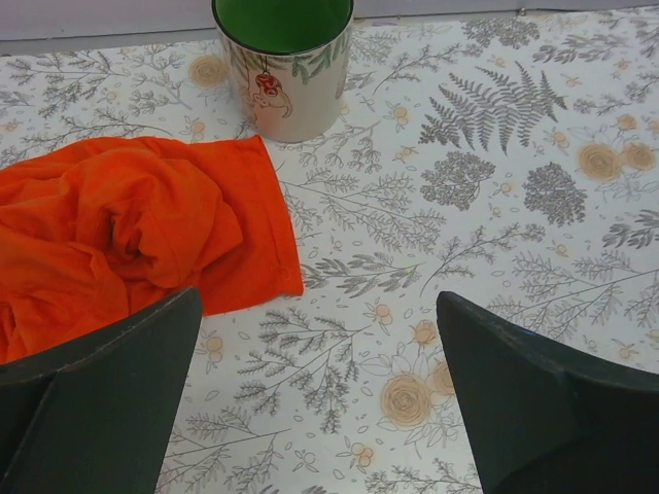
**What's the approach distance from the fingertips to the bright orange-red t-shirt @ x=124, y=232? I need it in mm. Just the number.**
118

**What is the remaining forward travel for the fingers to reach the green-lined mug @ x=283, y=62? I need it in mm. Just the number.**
197

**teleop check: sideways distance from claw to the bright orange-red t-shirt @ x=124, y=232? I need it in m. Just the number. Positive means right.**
-0.145

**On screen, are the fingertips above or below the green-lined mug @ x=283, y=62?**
below

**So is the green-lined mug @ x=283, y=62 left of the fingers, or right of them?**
left

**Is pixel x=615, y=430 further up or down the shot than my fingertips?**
down

